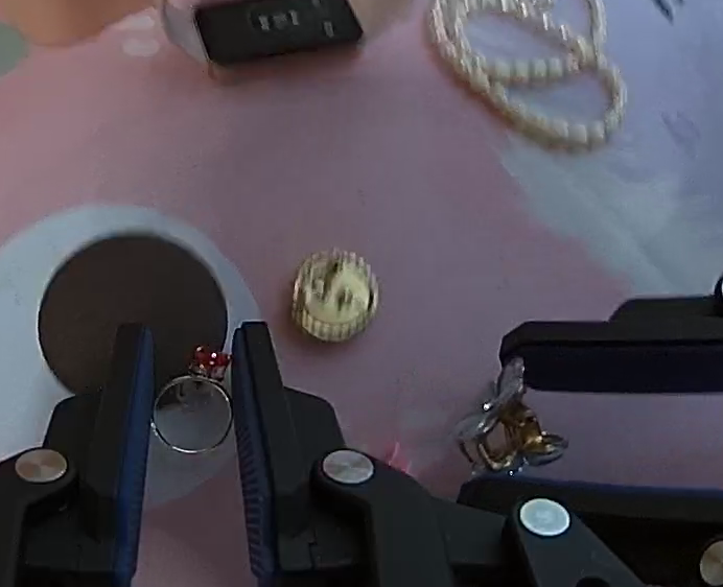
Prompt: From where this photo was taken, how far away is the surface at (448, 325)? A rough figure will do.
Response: 6 in

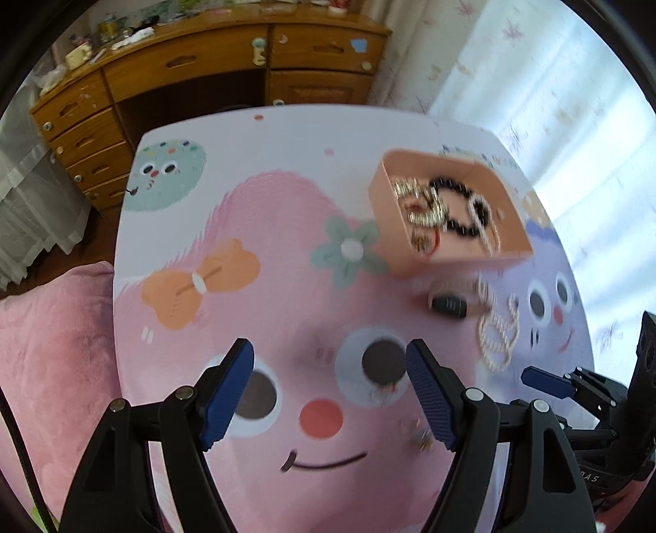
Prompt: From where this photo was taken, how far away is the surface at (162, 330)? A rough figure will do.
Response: 7 in

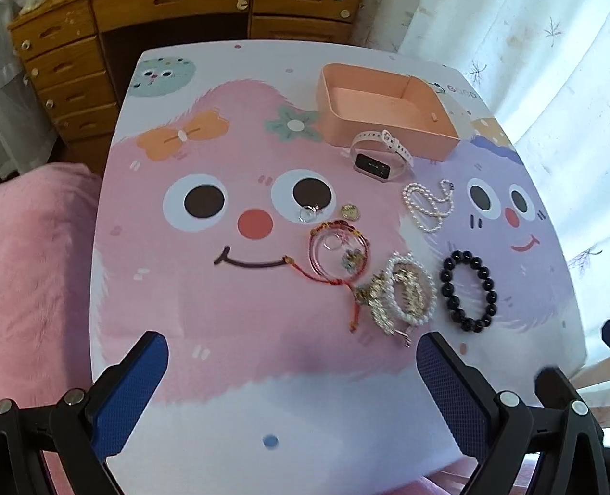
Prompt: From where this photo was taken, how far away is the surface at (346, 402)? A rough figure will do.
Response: 9 in

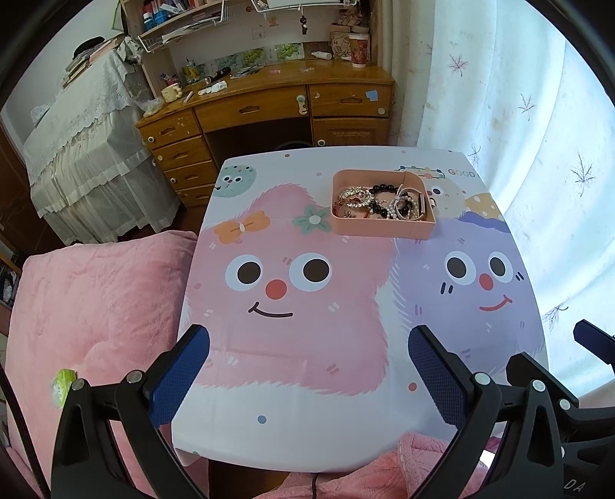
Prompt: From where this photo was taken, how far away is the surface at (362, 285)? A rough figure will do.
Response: 14 in

